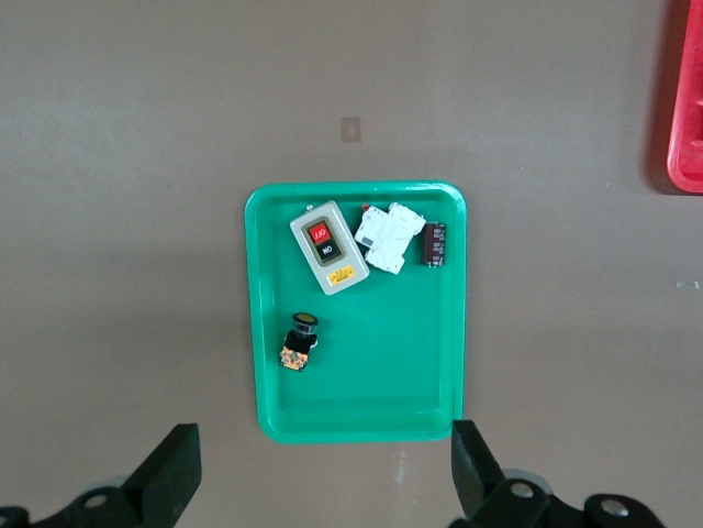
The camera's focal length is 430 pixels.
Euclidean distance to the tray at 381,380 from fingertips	16.3 inches
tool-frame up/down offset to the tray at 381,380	4.8 inches down
